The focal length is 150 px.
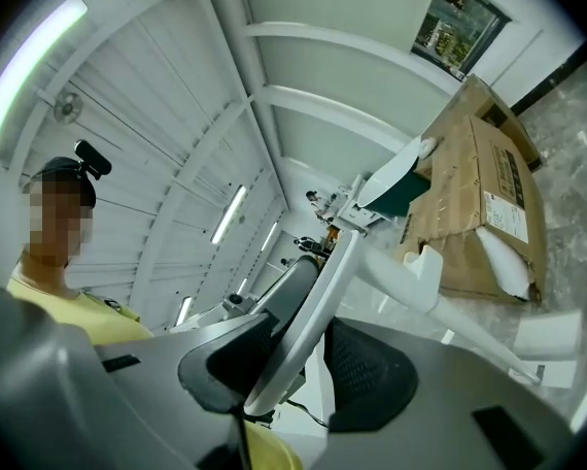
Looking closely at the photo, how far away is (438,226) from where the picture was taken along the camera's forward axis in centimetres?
40.7

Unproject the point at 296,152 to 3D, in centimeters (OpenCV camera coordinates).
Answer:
(5.0, -169.1, 298.1)

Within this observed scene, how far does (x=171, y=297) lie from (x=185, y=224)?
1.563m

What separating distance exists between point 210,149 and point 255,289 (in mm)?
4332

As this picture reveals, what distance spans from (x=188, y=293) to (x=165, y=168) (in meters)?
2.727

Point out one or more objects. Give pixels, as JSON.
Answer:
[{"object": "small hooked clip", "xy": [421, 270]}, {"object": "shaft", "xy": [468, 329]}]

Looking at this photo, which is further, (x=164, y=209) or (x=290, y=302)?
(x=164, y=209)

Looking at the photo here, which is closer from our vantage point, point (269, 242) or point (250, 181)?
point (250, 181)

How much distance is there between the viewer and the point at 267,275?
4976 mm

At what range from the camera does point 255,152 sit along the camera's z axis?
3000mm

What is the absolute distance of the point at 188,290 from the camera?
2.952 metres

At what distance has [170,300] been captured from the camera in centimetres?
245.4

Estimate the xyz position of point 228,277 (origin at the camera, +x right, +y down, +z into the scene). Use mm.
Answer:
(-2067, 1340, 4613)

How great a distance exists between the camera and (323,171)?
121.95 inches

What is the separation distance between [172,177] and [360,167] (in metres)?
2.685

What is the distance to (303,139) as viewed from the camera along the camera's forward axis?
2.518 metres

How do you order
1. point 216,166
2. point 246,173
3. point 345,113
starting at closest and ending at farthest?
point 345,113, point 216,166, point 246,173

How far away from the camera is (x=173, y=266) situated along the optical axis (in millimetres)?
2275
